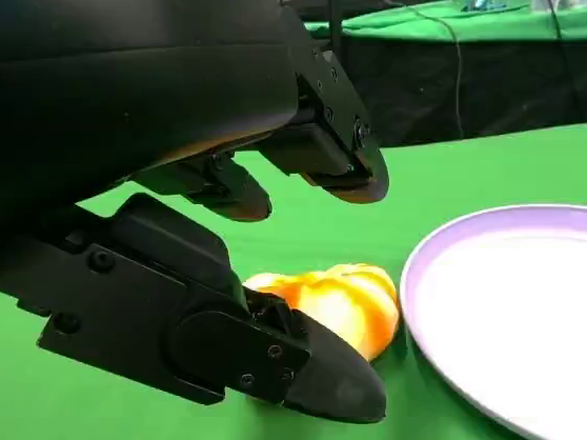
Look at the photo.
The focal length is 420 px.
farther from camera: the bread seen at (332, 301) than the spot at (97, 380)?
no

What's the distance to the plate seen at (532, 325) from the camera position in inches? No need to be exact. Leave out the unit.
9

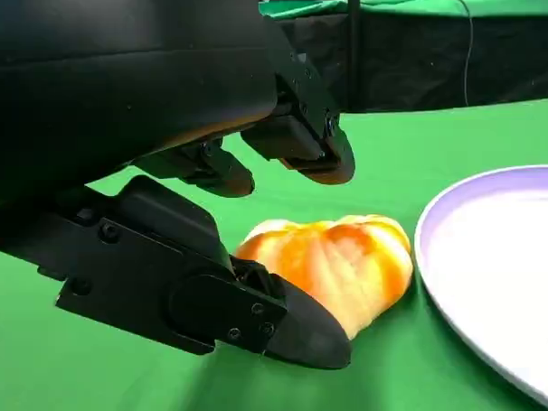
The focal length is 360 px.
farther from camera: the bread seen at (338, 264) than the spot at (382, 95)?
no

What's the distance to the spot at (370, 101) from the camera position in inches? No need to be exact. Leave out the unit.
32

